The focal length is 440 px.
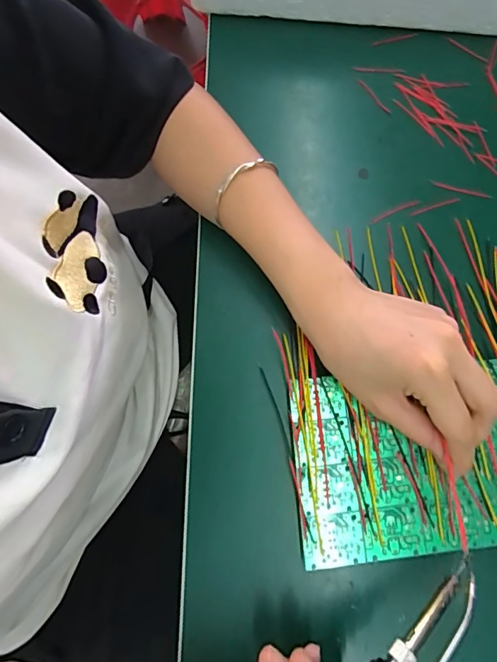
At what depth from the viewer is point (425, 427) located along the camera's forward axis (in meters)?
0.258

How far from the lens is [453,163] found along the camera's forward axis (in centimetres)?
32.6

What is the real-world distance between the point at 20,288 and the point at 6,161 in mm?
61

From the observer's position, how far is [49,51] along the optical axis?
0.726 feet

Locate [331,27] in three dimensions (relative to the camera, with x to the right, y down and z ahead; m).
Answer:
(0.081, -0.291, 0.365)

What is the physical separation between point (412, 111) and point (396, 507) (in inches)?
11.86

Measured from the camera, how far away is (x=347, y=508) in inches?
11.13

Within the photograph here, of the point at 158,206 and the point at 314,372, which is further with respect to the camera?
the point at 158,206

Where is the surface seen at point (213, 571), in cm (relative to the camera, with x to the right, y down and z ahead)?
(-1.6, 13.9, 31.3)

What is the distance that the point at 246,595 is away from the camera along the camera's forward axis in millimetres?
306

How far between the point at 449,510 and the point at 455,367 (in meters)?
0.095

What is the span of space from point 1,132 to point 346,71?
0.953 feet

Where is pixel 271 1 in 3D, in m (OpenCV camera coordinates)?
(0.021, -0.302, 0.349)

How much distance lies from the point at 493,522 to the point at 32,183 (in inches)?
12.45

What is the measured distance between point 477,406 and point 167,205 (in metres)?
0.441

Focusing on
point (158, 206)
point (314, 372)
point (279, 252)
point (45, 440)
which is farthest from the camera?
point (158, 206)

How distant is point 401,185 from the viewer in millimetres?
330

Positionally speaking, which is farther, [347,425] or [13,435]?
[347,425]

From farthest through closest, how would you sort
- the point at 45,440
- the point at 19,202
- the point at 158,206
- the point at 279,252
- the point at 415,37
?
the point at 158,206, the point at 415,37, the point at 279,252, the point at 45,440, the point at 19,202

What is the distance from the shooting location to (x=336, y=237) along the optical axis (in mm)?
324

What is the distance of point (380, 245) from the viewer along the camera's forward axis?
323mm

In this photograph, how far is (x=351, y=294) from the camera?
0.870 ft
